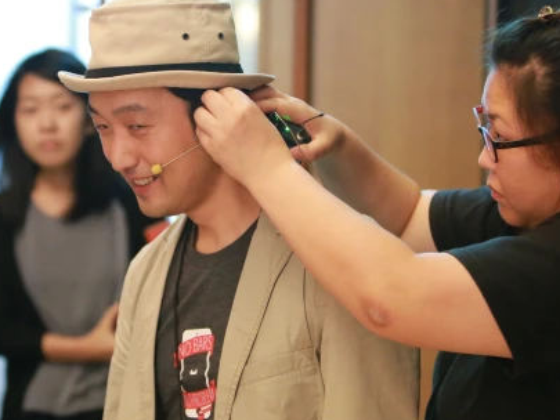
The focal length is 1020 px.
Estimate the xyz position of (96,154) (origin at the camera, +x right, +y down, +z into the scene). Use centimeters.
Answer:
(-52, -16, 285)

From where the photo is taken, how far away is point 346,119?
10.7 ft

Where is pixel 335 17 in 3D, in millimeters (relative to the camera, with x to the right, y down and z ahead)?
(175, -612, 3238)

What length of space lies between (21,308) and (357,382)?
163 centimetres

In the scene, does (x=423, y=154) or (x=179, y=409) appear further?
(x=423, y=154)

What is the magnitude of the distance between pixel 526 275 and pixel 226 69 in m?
0.55

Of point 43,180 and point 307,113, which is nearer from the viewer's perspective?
point 307,113

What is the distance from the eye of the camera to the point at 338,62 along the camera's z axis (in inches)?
128

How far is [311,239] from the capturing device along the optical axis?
51.9 inches

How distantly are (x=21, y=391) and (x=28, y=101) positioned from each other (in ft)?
2.64

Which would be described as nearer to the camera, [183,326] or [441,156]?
[183,326]

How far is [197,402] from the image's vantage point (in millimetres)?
1533

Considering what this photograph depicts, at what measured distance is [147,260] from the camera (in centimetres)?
170

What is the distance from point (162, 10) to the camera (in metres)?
1.50

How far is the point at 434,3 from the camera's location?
3.23 metres

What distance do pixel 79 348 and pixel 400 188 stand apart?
51.5 inches

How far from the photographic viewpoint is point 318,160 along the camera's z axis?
5.59ft

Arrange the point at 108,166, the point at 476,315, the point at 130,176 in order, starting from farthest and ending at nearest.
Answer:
the point at 108,166
the point at 130,176
the point at 476,315

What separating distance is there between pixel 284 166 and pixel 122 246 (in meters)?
1.56

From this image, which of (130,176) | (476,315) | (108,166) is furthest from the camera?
(108,166)

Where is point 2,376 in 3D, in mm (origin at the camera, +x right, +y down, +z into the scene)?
(-866, 520, 3138)

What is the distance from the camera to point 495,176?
147cm

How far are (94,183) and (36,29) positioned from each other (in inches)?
24.9
